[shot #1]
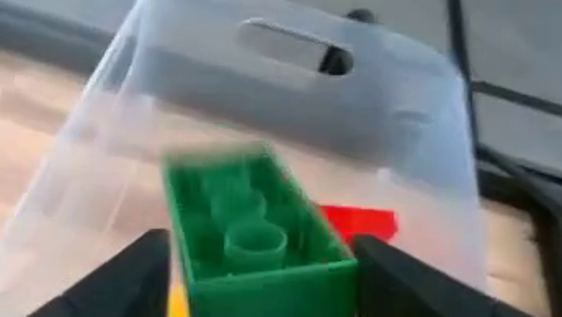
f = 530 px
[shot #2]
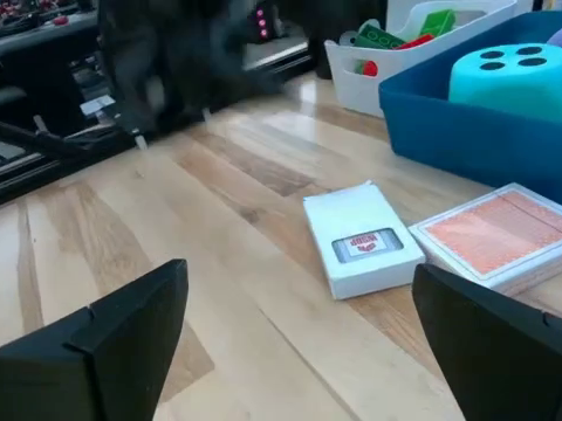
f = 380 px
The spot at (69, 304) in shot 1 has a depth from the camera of 6.8 cm.
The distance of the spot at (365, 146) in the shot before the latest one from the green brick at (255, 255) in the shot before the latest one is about 19.2 cm.
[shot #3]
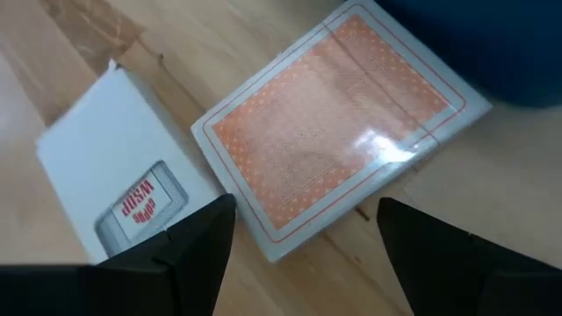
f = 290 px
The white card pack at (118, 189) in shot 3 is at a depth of 10.2 cm.
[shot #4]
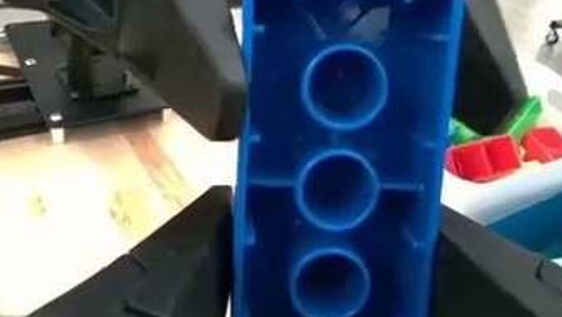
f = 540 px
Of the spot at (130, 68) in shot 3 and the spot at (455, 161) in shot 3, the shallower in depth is the spot at (455, 161) in shot 3.
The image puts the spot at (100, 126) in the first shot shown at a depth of 26.9 cm.
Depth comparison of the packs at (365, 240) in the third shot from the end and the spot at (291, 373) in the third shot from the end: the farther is the packs at (365, 240) in the third shot from the end.
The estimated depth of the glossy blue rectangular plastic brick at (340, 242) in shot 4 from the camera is 9.2 cm.
